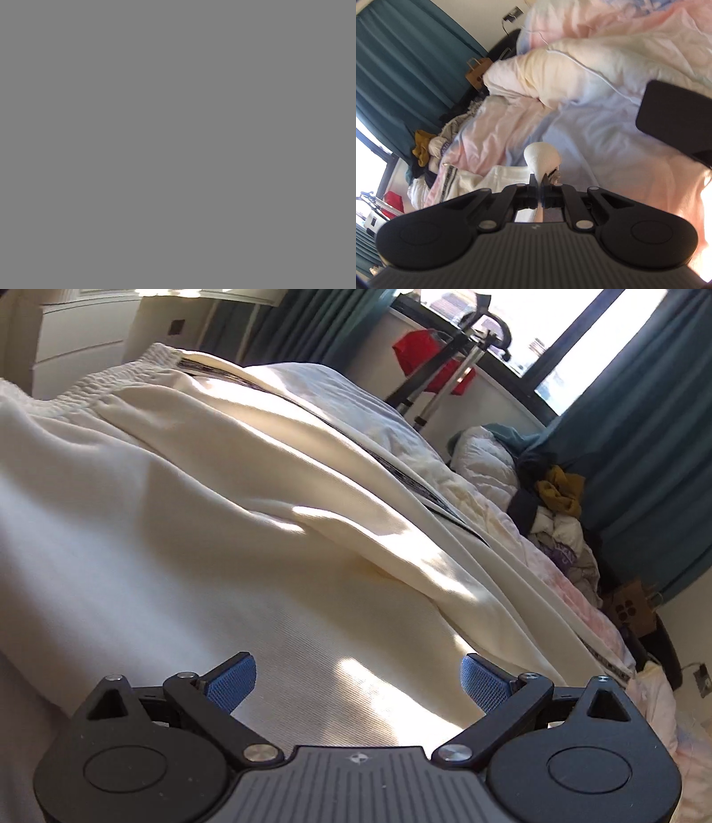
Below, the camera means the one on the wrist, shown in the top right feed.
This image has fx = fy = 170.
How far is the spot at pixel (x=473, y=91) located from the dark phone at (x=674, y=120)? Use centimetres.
about 165.7 centimeters
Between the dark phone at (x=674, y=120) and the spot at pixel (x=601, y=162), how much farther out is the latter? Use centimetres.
about 6.5 centimeters
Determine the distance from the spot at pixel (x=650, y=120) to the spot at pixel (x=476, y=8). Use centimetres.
about 168.4 centimeters
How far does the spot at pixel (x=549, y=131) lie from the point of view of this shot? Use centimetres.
about 30.9 centimeters
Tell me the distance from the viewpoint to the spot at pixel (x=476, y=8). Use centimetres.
about 112.1 centimeters
